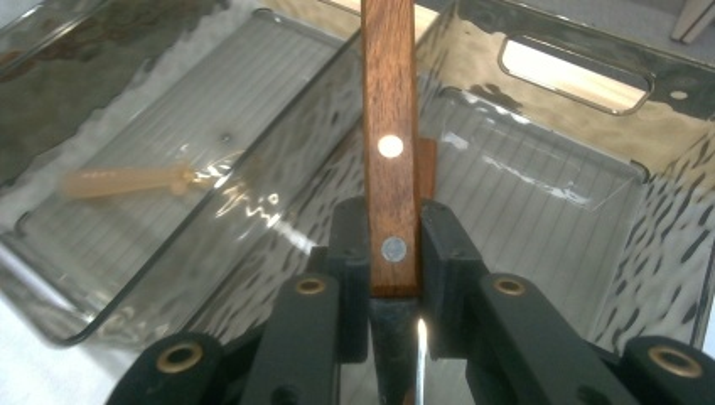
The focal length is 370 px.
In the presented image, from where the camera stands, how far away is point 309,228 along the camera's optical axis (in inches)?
8.98

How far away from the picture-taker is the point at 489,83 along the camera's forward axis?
258 mm

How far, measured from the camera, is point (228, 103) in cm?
27.9

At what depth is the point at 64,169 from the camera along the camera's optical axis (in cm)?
25.1

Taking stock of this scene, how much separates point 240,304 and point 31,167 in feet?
0.54

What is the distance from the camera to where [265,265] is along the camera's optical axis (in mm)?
220

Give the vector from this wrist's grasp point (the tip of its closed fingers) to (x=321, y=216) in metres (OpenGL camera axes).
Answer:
(-0.031, -0.002, -0.119)

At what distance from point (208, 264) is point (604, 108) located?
0.800 ft

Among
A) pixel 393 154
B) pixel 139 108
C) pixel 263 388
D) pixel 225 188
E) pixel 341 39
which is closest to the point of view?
pixel 263 388

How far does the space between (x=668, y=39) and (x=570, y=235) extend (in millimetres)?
1309

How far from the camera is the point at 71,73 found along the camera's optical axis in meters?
0.23

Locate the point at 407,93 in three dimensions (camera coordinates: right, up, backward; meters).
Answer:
(0.011, 0.025, -0.084)

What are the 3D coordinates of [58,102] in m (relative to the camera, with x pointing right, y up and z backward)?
(-0.188, 0.063, -0.229)

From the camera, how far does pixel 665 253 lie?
167 millimetres

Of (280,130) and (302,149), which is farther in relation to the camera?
(302,149)

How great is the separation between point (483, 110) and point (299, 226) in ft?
0.51

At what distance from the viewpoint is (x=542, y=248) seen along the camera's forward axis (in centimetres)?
21.6

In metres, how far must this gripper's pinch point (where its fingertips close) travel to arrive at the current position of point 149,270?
0.10

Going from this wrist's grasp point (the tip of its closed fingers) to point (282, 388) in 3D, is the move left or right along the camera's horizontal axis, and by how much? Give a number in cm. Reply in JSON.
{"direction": "left", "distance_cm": 1.8}

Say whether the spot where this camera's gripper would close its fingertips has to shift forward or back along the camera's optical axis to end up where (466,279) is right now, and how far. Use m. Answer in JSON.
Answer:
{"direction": "back", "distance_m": 0.040}

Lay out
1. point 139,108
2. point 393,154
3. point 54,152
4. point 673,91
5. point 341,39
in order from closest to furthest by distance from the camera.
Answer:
point 393,154 < point 673,91 < point 54,152 < point 139,108 < point 341,39

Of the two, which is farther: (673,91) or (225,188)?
(673,91)

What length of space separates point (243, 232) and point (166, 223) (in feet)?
0.24

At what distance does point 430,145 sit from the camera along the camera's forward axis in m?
0.24

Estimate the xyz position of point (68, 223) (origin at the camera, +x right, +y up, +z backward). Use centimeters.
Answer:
(-18.8, -1.4, -23.7)

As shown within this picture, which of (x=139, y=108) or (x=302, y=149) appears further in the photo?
(x=139, y=108)

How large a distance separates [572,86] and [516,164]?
0.184ft
